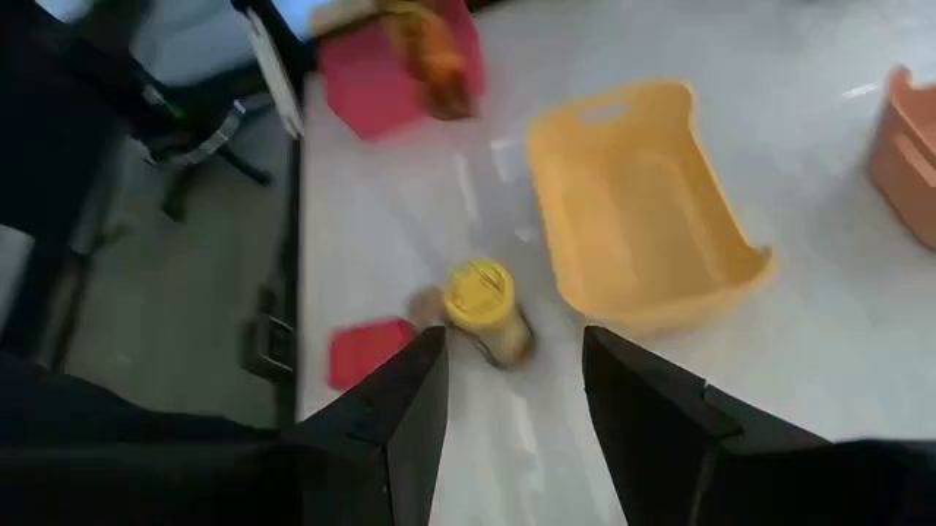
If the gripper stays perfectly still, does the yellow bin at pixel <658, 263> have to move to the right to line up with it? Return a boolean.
false

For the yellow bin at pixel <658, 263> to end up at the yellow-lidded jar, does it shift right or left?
left

